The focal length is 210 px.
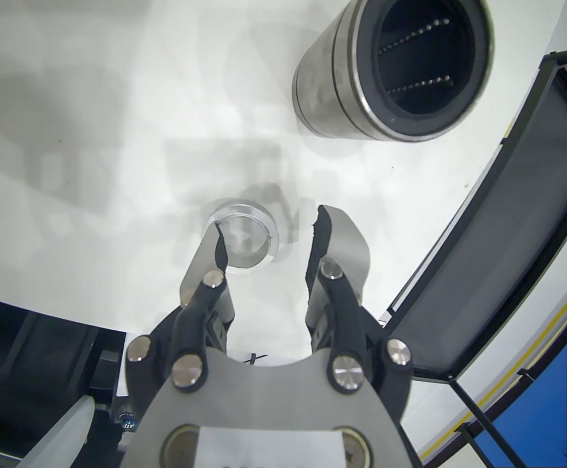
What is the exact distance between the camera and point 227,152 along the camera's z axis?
0.412 ft

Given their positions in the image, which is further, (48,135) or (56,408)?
(56,408)

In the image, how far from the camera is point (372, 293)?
0.606 ft

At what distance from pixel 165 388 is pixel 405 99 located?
13.6cm

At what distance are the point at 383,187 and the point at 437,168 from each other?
4.4 centimetres

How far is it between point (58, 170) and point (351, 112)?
0.160 metres

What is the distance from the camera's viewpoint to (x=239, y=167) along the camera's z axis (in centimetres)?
13.0

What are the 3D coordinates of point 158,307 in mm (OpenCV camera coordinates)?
(-90, 63, 162)

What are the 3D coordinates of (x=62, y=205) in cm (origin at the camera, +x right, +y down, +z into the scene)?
(-13.2, -1.3, 12.5)

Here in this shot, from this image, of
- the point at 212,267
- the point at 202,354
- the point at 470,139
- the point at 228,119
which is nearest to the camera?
the point at 202,354

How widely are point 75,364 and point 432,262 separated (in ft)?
2.691

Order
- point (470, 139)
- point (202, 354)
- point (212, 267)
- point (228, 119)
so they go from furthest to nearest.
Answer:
point (470, 139), point (228, 119), point (212, 267), point (202, 354)

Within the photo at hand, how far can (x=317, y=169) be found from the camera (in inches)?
5.35

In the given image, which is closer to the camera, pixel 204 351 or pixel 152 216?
pixel 204 351

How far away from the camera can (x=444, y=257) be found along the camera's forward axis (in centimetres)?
43.3

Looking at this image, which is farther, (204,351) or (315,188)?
(315,188)

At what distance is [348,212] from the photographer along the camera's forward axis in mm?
151

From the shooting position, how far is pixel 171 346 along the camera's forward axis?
0.218 ft

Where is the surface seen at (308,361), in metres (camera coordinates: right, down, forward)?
(0.010, 0.040, 0.061)

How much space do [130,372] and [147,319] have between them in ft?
0.391

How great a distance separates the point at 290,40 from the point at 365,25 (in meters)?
0.072

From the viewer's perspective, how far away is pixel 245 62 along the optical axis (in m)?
0.109

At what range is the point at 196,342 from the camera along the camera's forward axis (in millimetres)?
65
